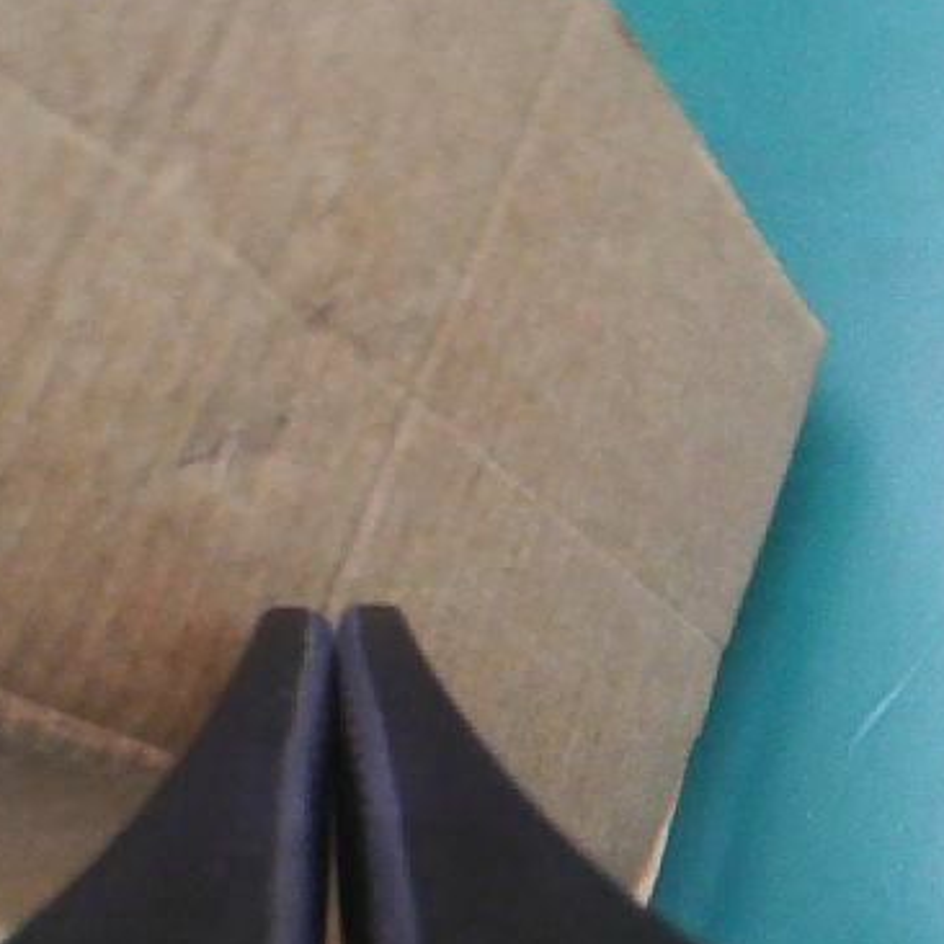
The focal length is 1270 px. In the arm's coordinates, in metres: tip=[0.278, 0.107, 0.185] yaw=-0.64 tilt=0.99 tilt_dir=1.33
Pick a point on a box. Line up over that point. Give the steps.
Box: at (132, 321)
Where the gripper would land: (670, 871)
Offset right in the image ≈ -0.001 m
Offset up in the image ≈ 0.024 m
Image right, in the arm's axes = (cos(yaw), sin(yaw)) = (cos(-0.64), sin(-0.64)) = (0.802, -0.597)
Image up, in the arm's axes = (-sin(yaw), cos(yaw)) = (0.597, 0.802)
Move = offset right × image right + offset up × image up = -0.001 × (0.802, -0.597) + 0.024 × (0.597, 0.802) = (0.014, 0.020) m
Target = tip + move = (0.278, 0.107) + (0.014, 0.020) = (0.292, 0.127) m
Length of the move = √(0.014² + 0.020²) = 0.024 m
Lined up before moving (within 0.02 m)? 0.024 ≥ 0.02, so no
